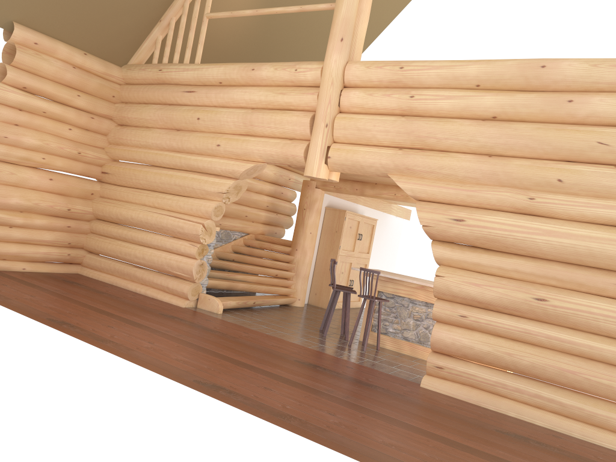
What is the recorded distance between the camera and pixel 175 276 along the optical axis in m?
9.97

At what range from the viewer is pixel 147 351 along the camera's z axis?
6295 millimetres

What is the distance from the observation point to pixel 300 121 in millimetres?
8602

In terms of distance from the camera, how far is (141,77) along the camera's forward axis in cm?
1084

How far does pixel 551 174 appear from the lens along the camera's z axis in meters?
6.55

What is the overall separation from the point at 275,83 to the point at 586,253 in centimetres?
553

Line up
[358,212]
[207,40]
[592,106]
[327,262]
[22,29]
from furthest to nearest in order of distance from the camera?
[358,212] → [327,262] → [207,40] → [22,29] → [592,106]

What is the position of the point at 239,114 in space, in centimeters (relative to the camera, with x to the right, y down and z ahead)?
(-119, -203, 929)

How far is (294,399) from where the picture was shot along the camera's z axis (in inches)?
218

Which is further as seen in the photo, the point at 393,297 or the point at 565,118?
the point at 393,297

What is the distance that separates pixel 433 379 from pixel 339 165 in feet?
11.1

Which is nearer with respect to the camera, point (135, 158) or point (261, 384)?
point (261, 384)

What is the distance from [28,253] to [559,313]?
9123 millimetres

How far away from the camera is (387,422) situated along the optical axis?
5.37m

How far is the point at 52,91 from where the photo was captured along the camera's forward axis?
992 cm

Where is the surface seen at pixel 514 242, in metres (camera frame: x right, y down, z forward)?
(2.58, 0.14, 6.69)

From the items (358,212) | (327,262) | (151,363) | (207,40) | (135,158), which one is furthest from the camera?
(358,212)

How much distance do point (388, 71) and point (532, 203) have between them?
2.85 metres

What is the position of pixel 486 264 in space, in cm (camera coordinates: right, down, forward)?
(232, 44, 695)

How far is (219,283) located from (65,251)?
10.7 feet

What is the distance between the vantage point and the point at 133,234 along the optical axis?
1040cm

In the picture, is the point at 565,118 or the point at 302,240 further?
the point at 302,240

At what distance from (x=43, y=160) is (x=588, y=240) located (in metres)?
9.26
